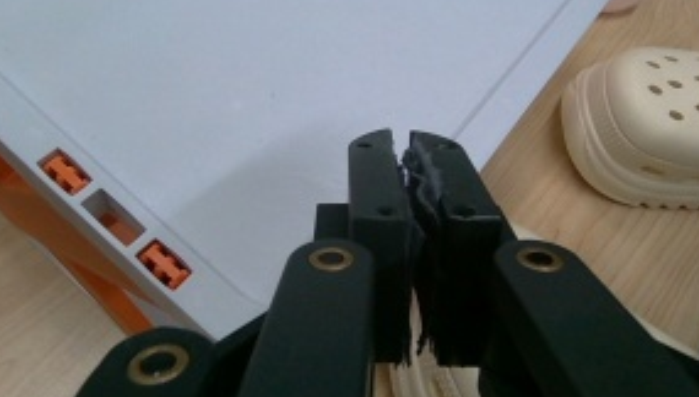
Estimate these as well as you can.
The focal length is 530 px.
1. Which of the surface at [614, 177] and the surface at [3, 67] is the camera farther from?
The surface at [614, 177] is further.
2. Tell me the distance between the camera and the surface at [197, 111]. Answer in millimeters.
About 116 millimetres from the camera.
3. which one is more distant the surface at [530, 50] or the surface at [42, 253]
Looks like the surface at [42, 253].
